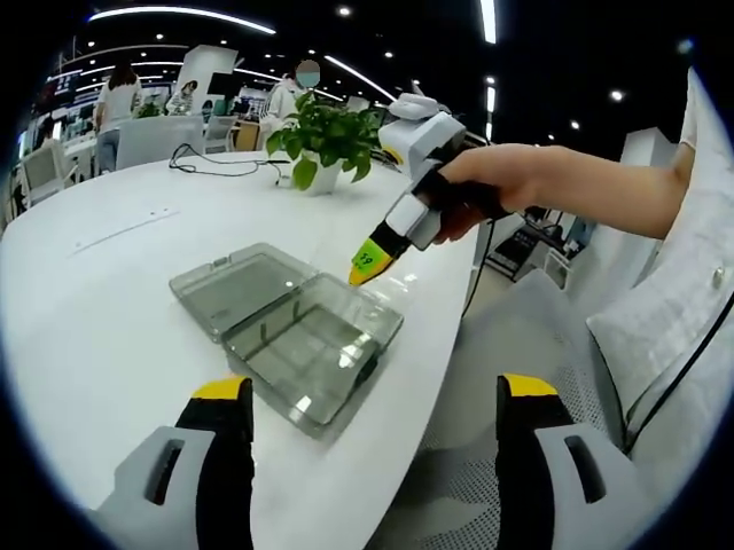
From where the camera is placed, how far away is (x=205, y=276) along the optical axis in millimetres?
244

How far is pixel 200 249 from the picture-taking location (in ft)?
1.036

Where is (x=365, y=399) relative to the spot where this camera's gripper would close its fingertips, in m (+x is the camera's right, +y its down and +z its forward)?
(-0.011, 0.066, 0.104)

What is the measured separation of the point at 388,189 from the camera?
42.62 inches

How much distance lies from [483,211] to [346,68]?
549.3 cm

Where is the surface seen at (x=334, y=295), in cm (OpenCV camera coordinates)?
(-4.8, 2.5, 29.8)

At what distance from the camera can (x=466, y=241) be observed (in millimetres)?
801

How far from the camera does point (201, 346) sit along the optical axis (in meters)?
0.196

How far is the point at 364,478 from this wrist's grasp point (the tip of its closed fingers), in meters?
0.117

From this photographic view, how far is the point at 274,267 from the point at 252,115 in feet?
16.865

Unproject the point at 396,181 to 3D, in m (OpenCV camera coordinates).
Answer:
(0.140, -0.557, 1.369)

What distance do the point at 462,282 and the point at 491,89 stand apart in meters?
4.668

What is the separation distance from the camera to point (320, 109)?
565mm

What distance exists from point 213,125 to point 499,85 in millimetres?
4422

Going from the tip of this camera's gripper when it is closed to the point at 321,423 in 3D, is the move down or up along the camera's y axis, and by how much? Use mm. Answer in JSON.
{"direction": "down", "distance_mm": 45}

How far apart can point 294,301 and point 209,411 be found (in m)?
0.206

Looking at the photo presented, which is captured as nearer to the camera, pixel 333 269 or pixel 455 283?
pixel 333 269

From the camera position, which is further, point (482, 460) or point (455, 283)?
point (455, 283)

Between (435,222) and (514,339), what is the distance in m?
0.188

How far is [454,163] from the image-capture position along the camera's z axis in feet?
0.578

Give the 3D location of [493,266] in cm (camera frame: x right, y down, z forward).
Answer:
(158.0, -10.8, 288.7)

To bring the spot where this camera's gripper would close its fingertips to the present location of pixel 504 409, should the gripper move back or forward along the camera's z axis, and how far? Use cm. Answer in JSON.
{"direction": "back", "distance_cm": 3.6}

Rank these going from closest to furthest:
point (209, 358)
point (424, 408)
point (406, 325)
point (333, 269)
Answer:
point (209, 358) < point (424, 408) < point (406, 325) < point (333, 269)

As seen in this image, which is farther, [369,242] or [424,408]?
[424,408]

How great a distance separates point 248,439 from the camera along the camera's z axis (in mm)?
68

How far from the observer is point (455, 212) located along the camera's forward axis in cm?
22.6

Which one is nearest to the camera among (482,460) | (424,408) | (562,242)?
(482,460)
